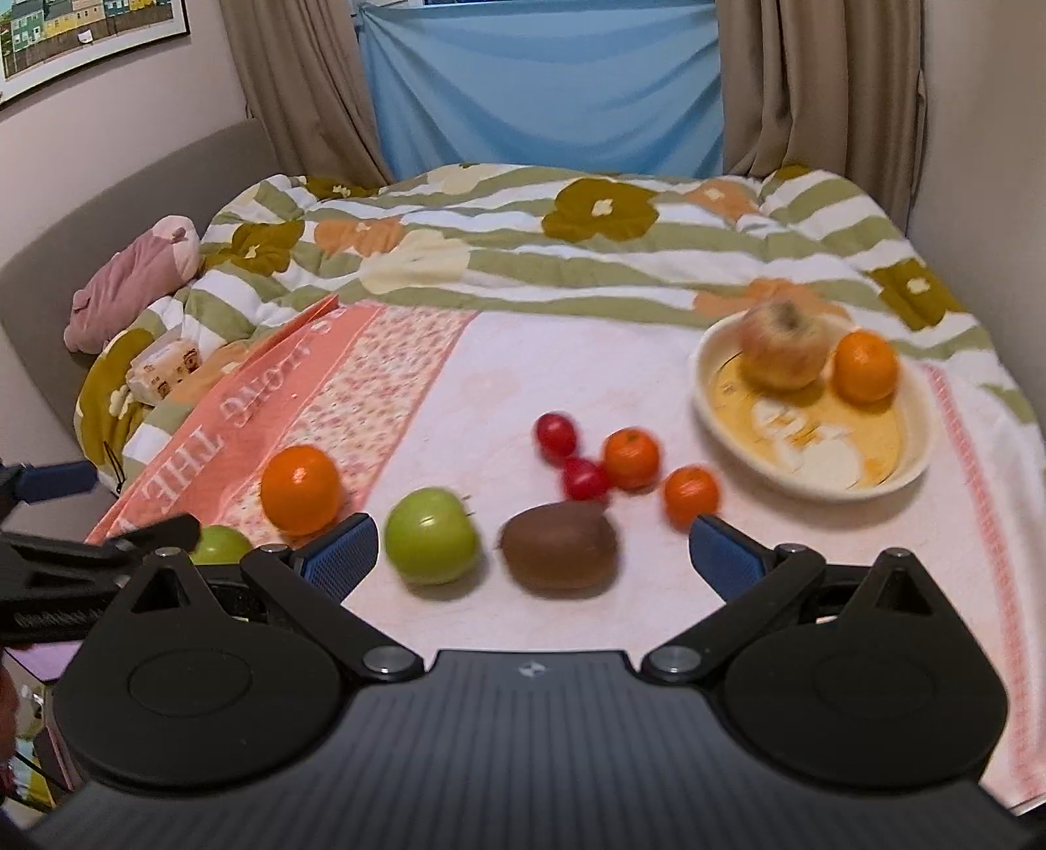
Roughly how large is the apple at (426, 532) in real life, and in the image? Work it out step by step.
Actual size: about 5.3 cm
Edge pixels: (409, 494), (449, 582)
Apparent size = sqrt((449 - 409)^2 + (582 - 494)^2) = 97 px
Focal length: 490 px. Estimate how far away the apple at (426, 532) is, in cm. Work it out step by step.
Depth = focal length * actual size / apparent size = 490 * 5.3 / 97 = 26.8 cm
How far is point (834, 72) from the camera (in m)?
0.861
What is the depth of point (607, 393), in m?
0.372
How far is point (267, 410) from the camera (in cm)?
38.8
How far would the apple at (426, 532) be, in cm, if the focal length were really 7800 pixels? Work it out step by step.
Depth = focal length * actual size / apparent size = 7800 * 5.3 / 97 = 426.2 cm
